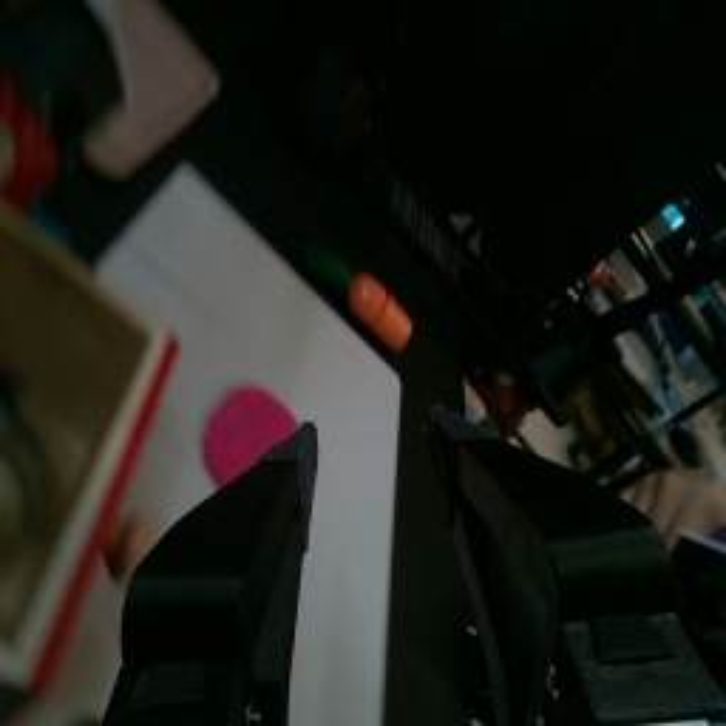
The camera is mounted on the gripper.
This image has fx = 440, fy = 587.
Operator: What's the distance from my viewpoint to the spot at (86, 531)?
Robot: ~14.5 centimetres
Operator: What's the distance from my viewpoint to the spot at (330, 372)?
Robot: ~41.3 centimetres
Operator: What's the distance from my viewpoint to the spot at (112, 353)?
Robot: ~19.0 centimetres
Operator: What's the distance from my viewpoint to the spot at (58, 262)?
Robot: ~17.3 centimetres
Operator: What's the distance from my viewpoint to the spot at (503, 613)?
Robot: ~10.5 centimetres
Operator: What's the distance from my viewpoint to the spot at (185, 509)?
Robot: ~26.6 centimetres
